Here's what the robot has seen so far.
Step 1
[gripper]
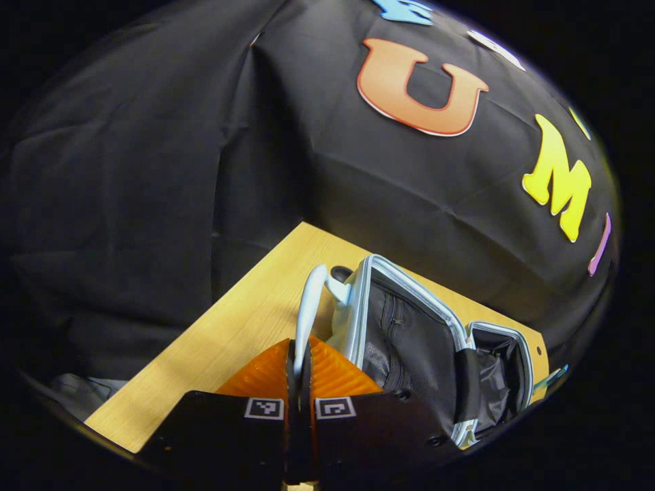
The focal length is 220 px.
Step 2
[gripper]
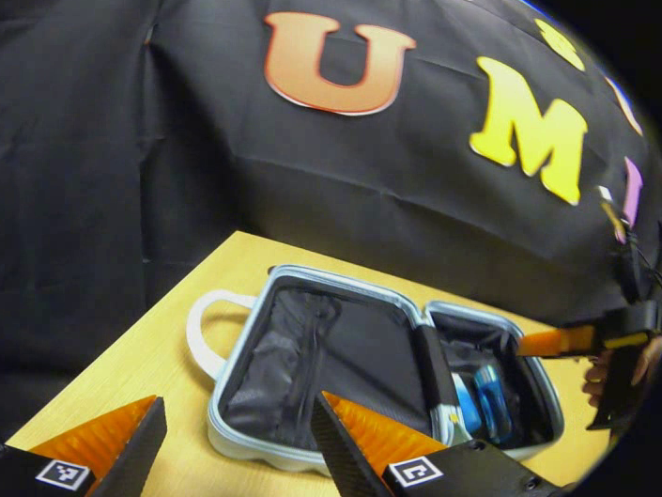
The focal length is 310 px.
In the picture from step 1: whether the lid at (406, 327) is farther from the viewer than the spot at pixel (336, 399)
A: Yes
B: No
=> A
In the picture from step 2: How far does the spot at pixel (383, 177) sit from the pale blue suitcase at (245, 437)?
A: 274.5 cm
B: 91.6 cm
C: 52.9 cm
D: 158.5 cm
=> C
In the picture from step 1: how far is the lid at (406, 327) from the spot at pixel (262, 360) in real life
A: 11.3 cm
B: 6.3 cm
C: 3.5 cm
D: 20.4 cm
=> D
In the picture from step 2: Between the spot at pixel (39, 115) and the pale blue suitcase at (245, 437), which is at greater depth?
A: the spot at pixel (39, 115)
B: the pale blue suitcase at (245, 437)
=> A
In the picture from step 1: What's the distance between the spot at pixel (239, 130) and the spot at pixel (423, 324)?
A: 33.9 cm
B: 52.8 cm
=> B
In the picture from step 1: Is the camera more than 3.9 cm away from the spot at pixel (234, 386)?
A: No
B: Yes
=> B
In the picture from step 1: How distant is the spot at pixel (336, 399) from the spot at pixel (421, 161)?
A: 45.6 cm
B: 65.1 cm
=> A
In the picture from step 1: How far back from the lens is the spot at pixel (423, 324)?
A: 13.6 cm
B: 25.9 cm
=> B
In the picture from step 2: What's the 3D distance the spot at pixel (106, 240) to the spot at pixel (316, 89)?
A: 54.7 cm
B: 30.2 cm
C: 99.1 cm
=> A
